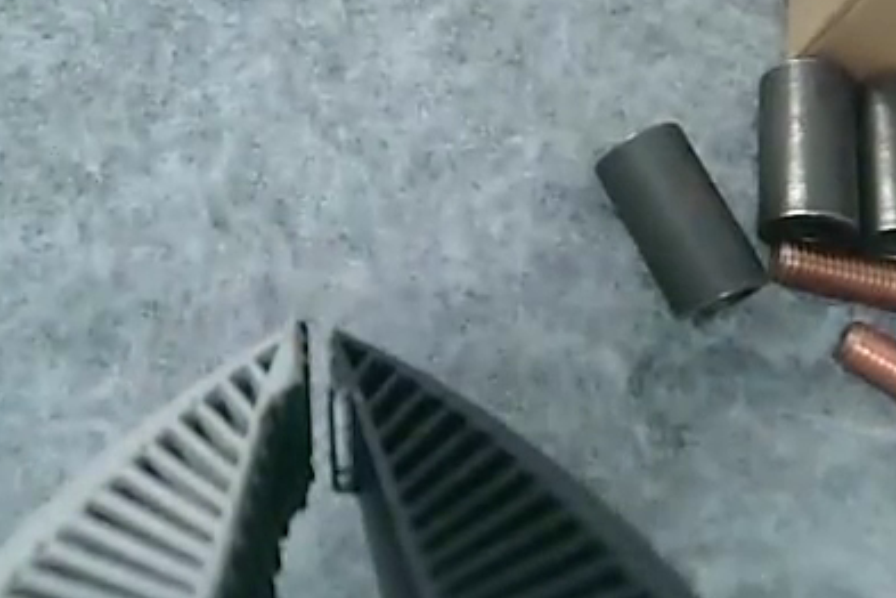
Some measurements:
* **the loose sleeve aperture needed (cm):** 1.6
* **max dimension of the loose sleeve (cm):** 3.2
* **range to the loose sleeve (cm):** 17.1
